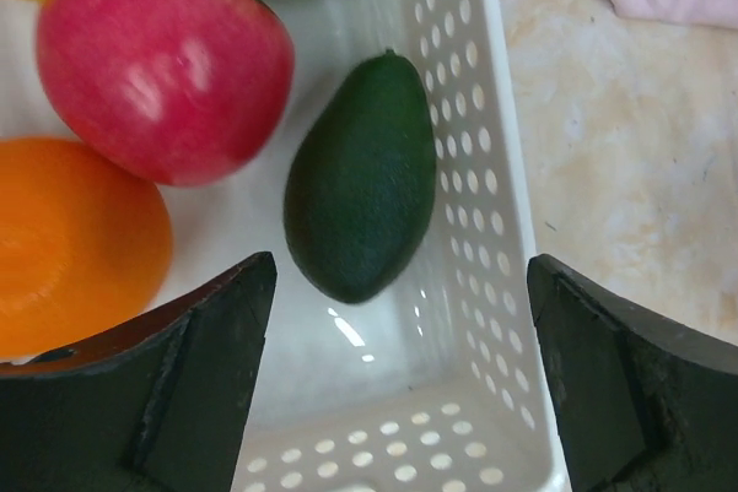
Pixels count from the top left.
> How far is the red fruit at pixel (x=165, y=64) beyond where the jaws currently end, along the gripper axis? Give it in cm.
Moving straight along its axis, the tool tip reaches the level of the red fruit at pixel (x=165, y=64) after 3.9 centimeters.
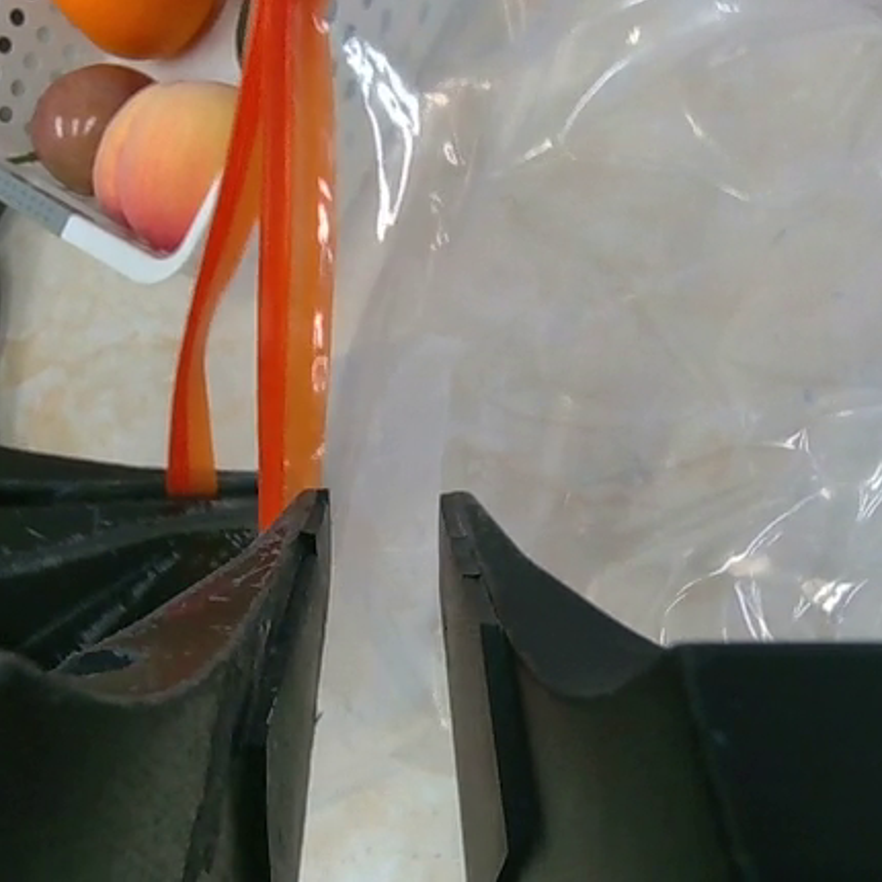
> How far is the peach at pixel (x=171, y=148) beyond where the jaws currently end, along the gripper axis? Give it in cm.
Moving straight along its axis, the tool tip reaches the level of the peach at pixel (x=171, y=148) after 18.2 centimeters.
